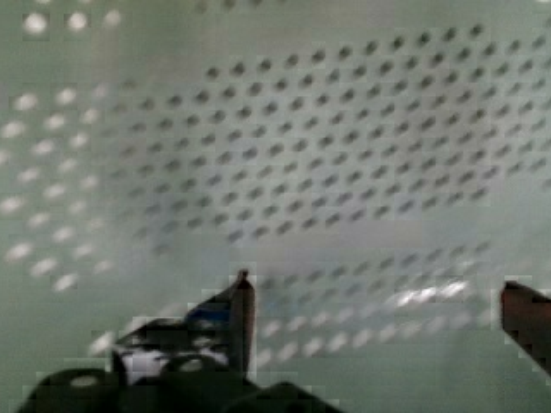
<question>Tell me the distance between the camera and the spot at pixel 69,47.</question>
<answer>17.6 cm</answer>
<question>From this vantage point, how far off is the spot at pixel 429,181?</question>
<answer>19.3 cm</answer>
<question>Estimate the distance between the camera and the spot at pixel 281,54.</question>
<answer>18.2 cm</answer>
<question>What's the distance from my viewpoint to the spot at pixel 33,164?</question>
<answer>18.1 cm</answer>
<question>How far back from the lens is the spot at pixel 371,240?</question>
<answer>19.4 cm</answer>
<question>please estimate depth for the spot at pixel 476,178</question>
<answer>19.3 cm</answer>
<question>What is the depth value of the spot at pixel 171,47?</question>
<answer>17.9 cm</answer>
